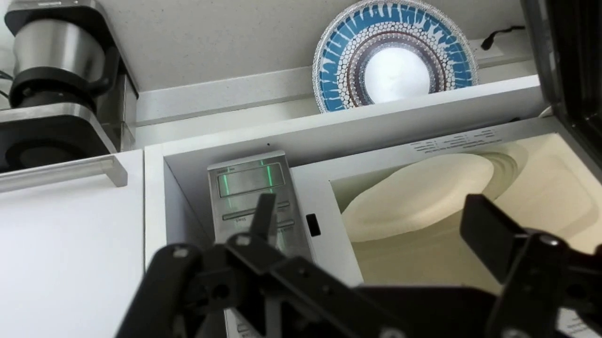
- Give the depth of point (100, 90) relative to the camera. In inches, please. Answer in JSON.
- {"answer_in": 25.6}
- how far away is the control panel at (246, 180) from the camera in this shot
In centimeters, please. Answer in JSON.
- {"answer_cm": 36.9}
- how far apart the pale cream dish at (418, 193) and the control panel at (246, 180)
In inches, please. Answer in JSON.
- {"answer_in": 9.5}
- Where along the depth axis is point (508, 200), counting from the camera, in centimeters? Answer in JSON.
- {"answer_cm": 57.2}
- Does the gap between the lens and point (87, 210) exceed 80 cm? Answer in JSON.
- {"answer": false}
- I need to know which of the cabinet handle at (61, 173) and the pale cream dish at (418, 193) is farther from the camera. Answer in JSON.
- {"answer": "pale cream dish"}
